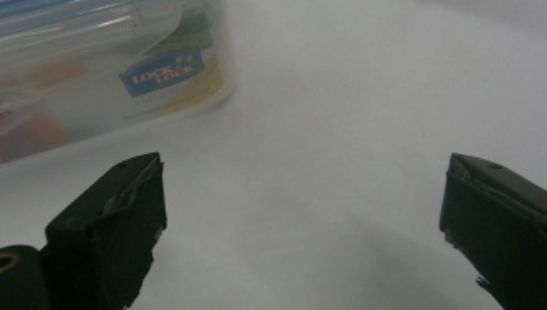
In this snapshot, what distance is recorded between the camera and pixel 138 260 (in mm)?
78

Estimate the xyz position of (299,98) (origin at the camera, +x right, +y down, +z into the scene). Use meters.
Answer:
(0.012, -0.026, 0.163)

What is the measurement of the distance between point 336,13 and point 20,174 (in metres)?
0.170

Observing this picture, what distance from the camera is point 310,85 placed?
0.167 m

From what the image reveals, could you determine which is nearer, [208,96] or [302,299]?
[302,299]

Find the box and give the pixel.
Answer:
(75, 62)

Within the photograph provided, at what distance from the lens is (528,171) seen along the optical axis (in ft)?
0.465

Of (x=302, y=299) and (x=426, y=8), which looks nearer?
(x=302, y=299)

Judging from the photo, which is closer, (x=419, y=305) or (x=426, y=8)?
(x=419, y=305)

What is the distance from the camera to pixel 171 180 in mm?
145

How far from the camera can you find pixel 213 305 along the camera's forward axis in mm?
121

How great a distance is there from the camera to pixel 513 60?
170 millimetres

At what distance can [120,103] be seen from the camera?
0.164 m

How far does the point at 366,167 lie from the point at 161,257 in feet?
0.285

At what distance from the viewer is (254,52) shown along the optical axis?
0.178 m

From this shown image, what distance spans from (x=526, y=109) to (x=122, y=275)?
173 millimetres

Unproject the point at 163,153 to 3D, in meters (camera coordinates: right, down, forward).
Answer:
(-0.047, -0.001, 0.152)

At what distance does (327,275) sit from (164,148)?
0.084m
